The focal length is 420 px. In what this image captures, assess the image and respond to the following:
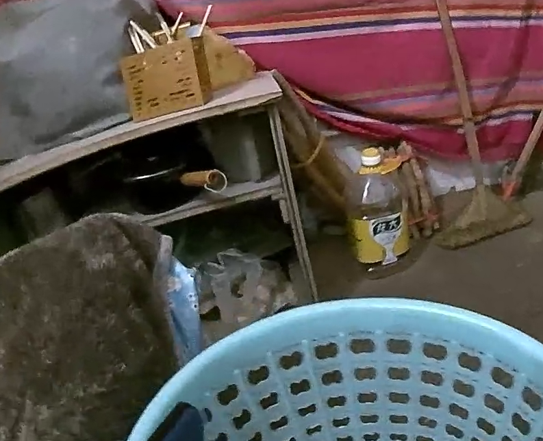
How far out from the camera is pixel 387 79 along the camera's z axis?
3.727ft

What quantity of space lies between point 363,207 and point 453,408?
0.83 meters

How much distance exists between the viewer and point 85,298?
349 mm

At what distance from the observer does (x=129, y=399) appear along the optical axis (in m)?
0.25

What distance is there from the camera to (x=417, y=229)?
1.19 meters

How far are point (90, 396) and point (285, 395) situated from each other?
0.13 metres

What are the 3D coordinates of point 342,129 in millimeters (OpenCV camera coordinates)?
(196, -268, 1198)

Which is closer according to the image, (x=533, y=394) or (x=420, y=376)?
(x=533, y=394)

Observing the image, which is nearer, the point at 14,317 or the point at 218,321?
the point at 14,317

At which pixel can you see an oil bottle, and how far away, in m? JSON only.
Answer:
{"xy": [380, 221], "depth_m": 1.024}

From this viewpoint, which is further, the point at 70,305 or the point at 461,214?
the point at 461,214

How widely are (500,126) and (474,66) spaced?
0.758 ft

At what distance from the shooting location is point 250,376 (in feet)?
0.82

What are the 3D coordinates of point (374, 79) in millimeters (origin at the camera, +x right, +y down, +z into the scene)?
(273, -409, 1134)

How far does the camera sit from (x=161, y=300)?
0.44m

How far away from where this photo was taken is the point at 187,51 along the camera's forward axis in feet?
2.43

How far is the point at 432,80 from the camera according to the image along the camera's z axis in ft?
3.73

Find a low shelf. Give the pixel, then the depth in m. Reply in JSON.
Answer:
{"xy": [119, 153], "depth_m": 0.910}

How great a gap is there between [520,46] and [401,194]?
26.53 inches

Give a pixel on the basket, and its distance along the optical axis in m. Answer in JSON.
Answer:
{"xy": [372, 323], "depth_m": 0.248}
